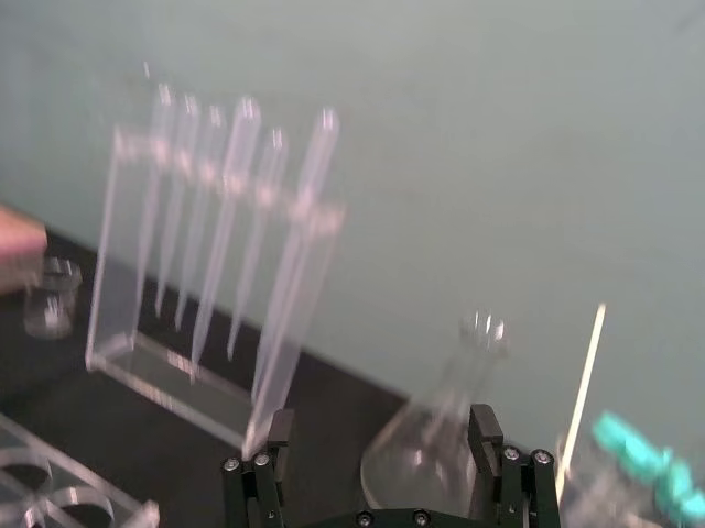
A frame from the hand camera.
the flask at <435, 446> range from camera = 287 millimetres
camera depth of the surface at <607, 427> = 292 millimetres
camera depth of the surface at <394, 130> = 633 millimetres
